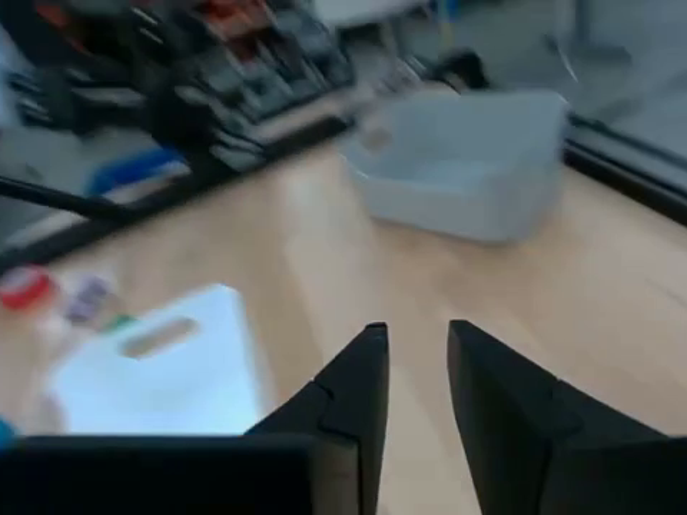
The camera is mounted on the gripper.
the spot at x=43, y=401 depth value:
444 mm
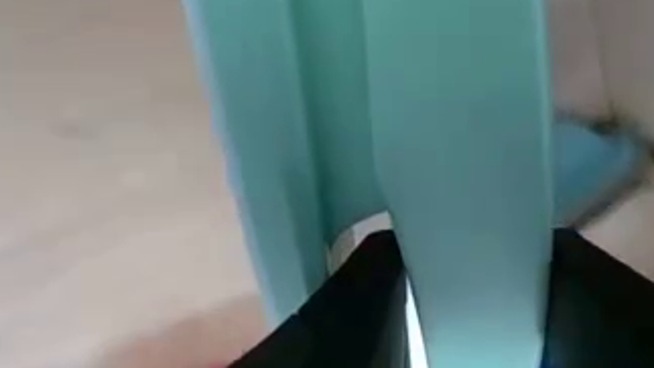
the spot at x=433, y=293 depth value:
93 mm
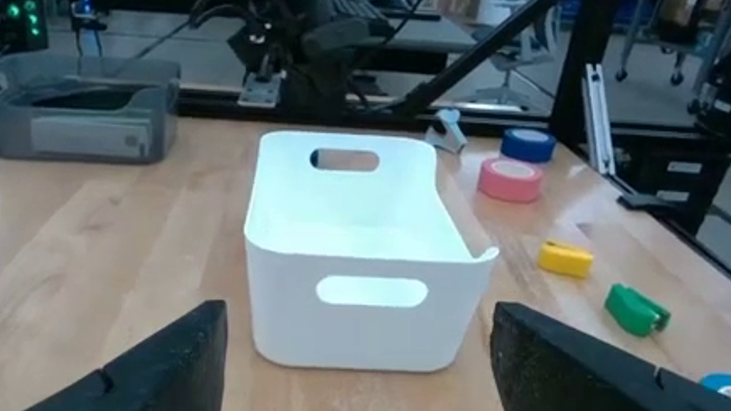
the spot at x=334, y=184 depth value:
464 mm
